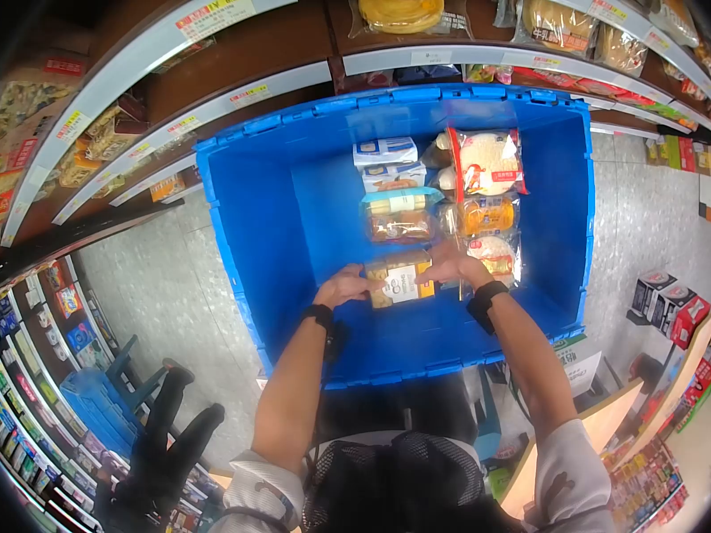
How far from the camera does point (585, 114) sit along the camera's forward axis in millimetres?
257

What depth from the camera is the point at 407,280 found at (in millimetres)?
533

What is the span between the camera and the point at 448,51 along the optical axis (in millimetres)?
294

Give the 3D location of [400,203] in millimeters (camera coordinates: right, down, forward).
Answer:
(88, -124, 521)

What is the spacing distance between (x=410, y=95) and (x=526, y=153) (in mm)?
326

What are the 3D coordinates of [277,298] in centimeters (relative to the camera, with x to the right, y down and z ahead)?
(-14.8, 6.1, 50.0)

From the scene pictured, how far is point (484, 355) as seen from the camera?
1.297 ft

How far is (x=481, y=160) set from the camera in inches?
17.51

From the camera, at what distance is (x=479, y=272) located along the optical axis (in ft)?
1.229

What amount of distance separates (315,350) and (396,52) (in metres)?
0.433

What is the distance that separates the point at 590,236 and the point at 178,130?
72.0 centimetres

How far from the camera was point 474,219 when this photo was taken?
50.8 centimetres

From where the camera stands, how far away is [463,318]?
0.508m

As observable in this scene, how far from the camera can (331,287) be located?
0.439 m

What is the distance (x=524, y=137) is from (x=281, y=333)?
0.609m

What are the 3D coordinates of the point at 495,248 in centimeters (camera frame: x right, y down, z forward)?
(29.4, -3.8, 52.1)

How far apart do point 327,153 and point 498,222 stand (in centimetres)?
43.5
